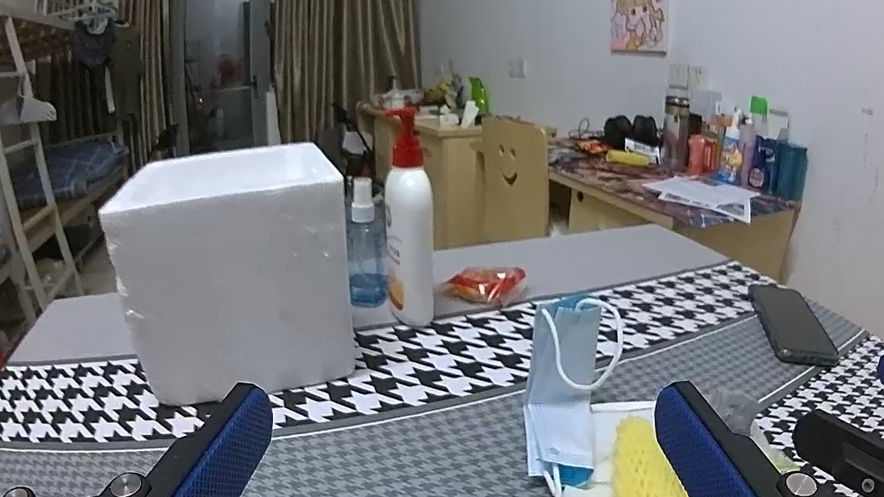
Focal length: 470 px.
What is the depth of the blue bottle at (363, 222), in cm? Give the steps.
Physical size: about 13.2 cm
Opposite edges: (361, 177), (369, 307)
Size in pixels = sqrt((369 - 361)^2 + (307 - 177)^2) = 130 px
Distance from the camera = focal length * physical size / size in pixels = 470 * 13.2 / 130 = 47.7 cm
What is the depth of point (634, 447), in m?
0.250
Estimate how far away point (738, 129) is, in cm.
111.3
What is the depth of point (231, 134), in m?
3.485
